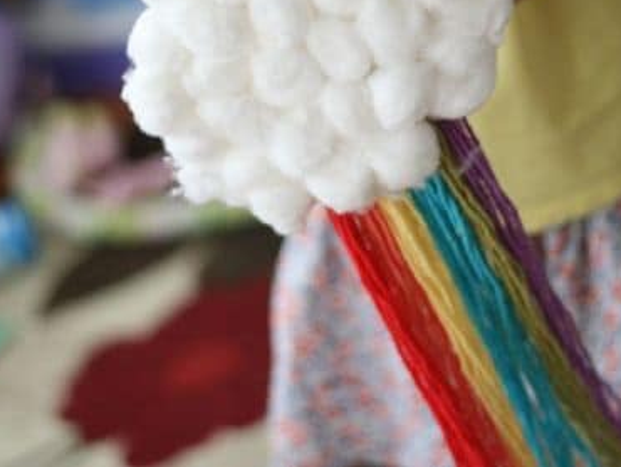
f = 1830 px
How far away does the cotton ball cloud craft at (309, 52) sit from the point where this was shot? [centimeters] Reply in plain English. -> Measured from the camera, the cotton ball cloud craft at (309, 52) is 87.5 centimeters away.
